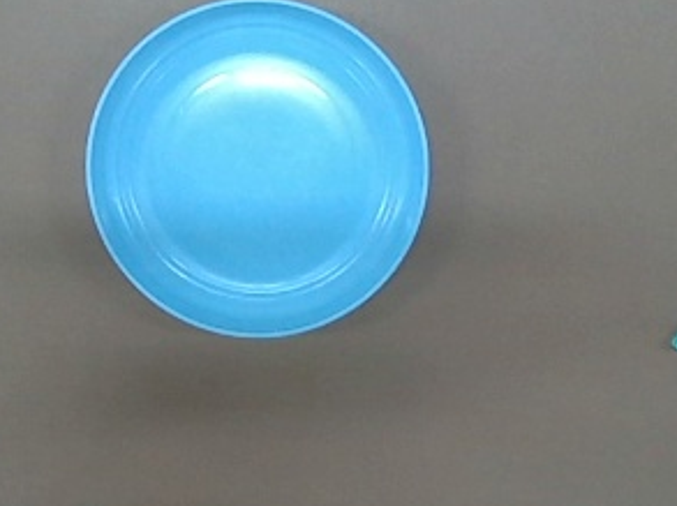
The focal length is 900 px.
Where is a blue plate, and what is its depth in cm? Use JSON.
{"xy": [255, 167], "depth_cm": 53.8}
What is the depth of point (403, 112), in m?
0.518
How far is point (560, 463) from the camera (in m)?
0.583
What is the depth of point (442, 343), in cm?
56.6
